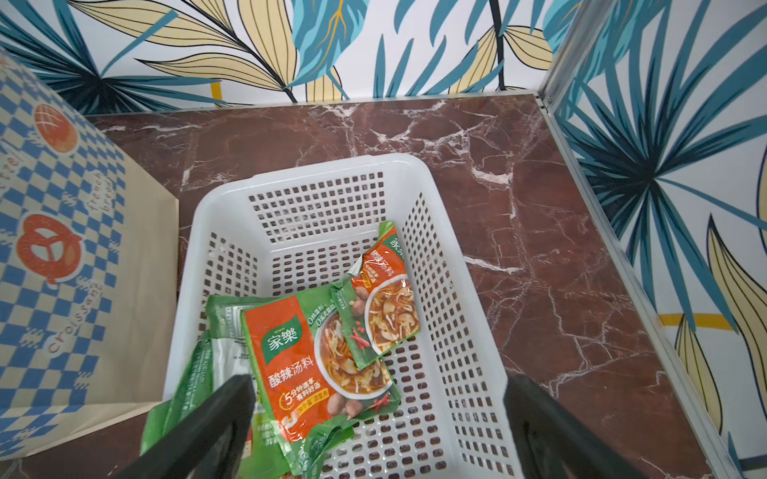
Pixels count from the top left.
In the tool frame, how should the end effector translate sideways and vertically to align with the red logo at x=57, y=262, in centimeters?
left by 26.3 centimeters, down by 2.9 centimeters

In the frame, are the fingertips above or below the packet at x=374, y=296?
below

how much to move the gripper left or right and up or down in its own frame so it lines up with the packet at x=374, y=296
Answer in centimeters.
left by 0.6 centimeters, down by 12.1 centimeters

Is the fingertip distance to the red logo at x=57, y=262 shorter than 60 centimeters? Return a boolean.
true

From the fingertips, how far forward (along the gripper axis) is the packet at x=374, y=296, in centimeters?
20.1 centimeters

